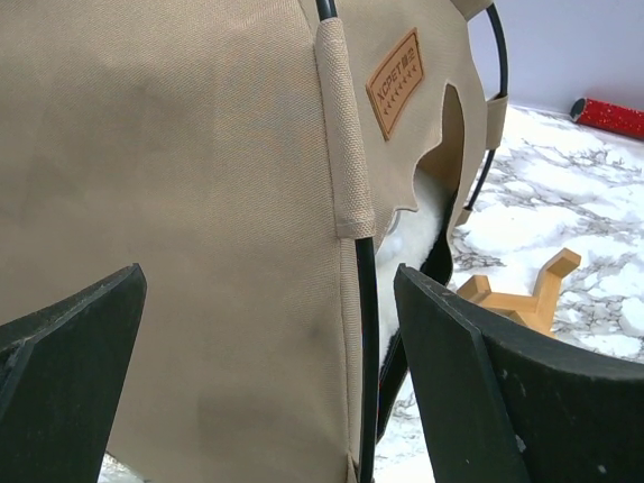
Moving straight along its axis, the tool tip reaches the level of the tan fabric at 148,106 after 3 inches.
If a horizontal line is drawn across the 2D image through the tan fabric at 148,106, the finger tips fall below it.
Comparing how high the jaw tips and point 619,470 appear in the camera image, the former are higher.
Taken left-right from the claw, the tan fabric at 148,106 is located 2 inches to the left.
